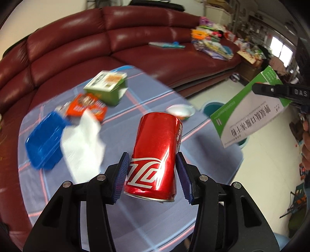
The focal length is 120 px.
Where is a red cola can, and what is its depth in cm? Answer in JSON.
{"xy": [156, 155], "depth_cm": 10.4}
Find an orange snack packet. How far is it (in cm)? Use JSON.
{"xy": [85, 105], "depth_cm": 27.4}
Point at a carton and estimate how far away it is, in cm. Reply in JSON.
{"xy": [250, 114], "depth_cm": 14.4}
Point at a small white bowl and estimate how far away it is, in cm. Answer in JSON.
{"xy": [181, 111], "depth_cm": 30.6}
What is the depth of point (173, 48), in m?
0.873
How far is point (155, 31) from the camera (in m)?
0.913
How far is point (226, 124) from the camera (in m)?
0.181
